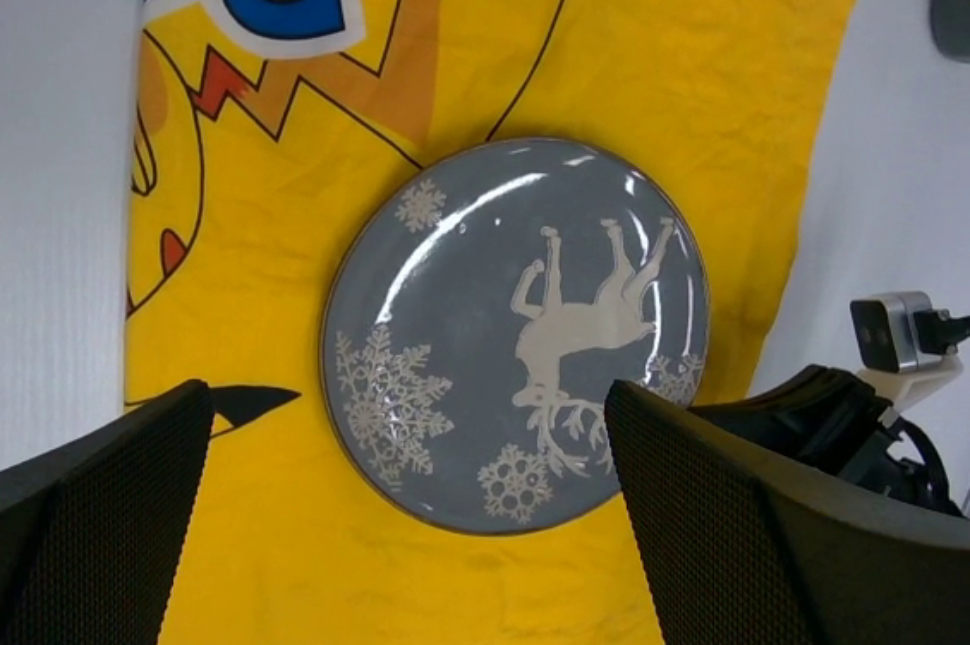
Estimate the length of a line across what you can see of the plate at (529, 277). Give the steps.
Physical size ≈ 21.6 cm
Opposite edges: (384, 492), (641, 173)
Apparent size = √((641 - 384)² + (492 - 173)²) = 410 px
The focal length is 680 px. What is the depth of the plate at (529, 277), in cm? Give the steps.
Distance from the camera = focal length × physical size / apparent size = 680 × 21.6 / 410 = 35.8 cm
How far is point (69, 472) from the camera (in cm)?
9.3
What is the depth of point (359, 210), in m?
0.319
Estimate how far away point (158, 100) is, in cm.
27.4
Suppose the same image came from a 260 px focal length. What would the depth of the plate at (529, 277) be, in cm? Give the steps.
Distance from the camera = focal length × physical size / apparent size = 260 × 21.6 / 410 = 13.7 cm
